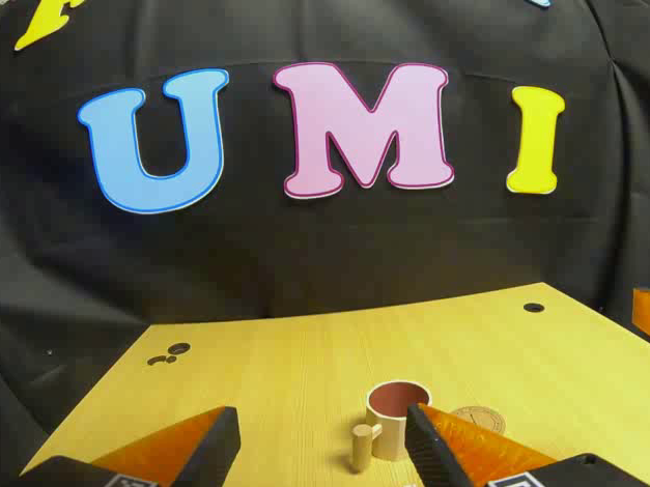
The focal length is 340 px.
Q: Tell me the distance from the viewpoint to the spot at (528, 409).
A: From the lens, the spot at (528, 409) is about 36.2 centimeters away.
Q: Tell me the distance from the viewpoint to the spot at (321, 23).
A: From the lens, the spot at (321, 23) is about 52.1 centimeters away.
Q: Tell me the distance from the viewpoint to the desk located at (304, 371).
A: From the lens, the desk located at (304, 371) is about 53.9 centimeters away.
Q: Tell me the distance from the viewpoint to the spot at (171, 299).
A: From the lens, the spot at (171, 299) is about 69.1 centimeters away.
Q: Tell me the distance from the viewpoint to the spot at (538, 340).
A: From the lens, the spot at (538, 340) is about 53.5 centimeters away.
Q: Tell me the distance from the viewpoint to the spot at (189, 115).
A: From the lens, the spot at (189, 115) is about 55.2 centimeters away.
